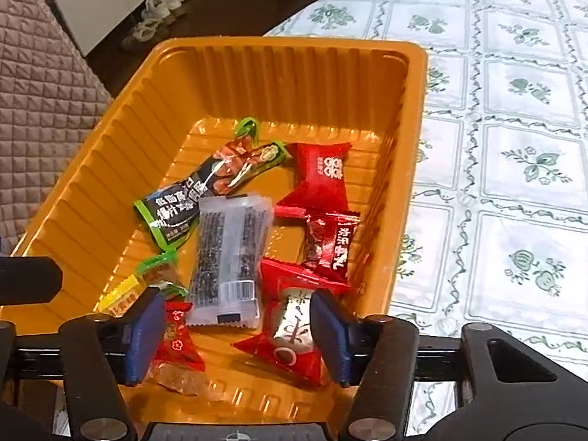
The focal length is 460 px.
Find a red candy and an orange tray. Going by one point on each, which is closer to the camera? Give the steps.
Red candy: pixel (321, 192), depth: about 28.2 cm
Orange tray: pixel (307, 90), depth: about 33.3 cm
Compare the depths: 28.2 < 33.3
Answer: red candy
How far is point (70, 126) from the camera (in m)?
0.86
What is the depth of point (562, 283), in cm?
21.6
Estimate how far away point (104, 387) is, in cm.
6.8
